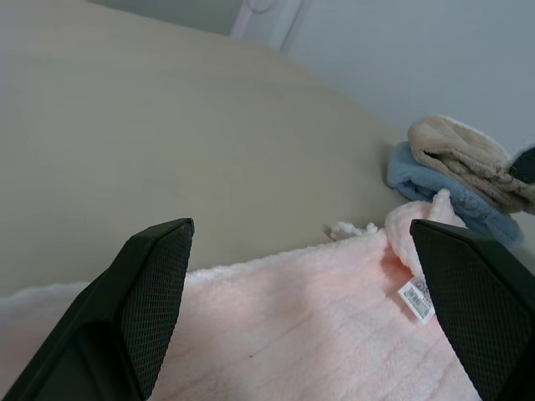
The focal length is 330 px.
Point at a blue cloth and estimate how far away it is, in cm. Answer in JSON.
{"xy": [411, 179], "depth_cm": 35.9}
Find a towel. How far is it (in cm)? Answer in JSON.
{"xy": [452, 148], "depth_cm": 34.7}
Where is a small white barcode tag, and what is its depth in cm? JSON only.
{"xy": [415, 291], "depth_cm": 20.6}
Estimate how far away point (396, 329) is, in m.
0.184
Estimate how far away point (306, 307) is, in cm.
17.0
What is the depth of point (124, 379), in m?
0.062
